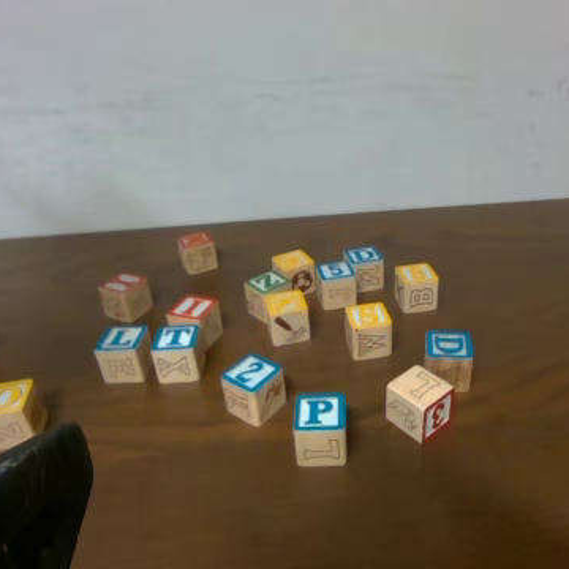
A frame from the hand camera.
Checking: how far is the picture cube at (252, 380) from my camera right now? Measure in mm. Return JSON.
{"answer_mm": 325}
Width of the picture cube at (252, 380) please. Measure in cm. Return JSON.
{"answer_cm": 4.4}
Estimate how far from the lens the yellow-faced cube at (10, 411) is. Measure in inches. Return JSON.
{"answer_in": 12.2}
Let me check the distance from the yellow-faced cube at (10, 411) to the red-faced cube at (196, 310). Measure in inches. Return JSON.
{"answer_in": 5.4}
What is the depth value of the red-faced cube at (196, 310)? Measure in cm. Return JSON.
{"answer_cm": 39.7}
